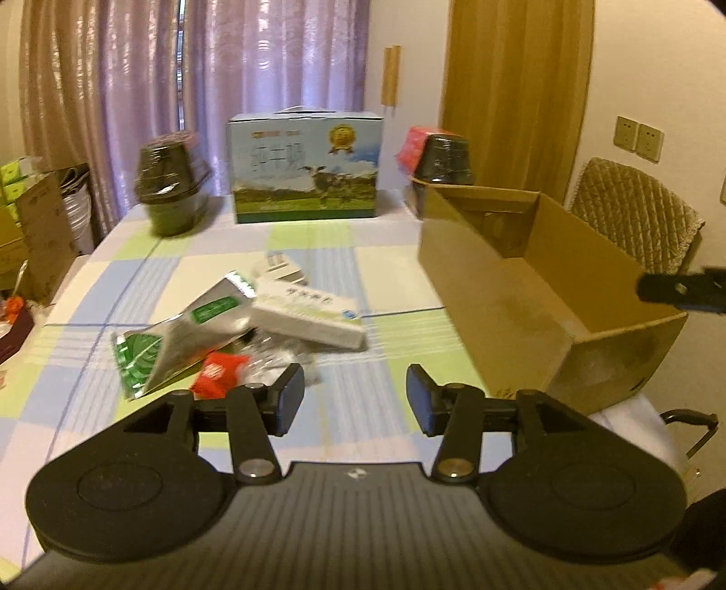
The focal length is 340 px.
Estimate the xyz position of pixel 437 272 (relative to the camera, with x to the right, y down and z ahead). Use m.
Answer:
(0.110, -0.023, 0.454)

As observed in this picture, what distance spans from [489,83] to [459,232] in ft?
1.915

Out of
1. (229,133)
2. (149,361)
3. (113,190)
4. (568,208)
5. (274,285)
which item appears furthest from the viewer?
(113,190)

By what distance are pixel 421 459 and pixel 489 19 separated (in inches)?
35.43

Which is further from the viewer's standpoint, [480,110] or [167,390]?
[480,110]

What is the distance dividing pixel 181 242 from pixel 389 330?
1.327 ft

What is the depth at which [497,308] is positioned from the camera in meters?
0.297

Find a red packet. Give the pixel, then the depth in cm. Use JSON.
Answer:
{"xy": [218, 370], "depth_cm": 30.0}

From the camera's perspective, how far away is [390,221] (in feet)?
2.132

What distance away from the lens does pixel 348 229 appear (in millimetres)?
610

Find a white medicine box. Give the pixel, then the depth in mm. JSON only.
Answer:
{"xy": [308, 312], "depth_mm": 346}

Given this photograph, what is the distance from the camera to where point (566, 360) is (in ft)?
0.682

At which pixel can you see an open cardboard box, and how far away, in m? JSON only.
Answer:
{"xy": [490, 290], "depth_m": 0.311}

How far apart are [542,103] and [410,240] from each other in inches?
24.14

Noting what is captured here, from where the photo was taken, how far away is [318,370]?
1.121ft

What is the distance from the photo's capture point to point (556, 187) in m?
0.902

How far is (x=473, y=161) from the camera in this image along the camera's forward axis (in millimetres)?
802

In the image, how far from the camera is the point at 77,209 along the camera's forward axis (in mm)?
1072

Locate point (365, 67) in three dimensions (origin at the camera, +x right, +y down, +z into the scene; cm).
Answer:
(3.8, -96.9, 126.1)

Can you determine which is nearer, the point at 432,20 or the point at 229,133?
the point at 229,133

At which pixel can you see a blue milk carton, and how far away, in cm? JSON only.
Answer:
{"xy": [306, 170], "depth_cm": 57.4}

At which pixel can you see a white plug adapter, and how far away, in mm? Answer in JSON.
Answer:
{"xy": [282, 268], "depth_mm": 443}
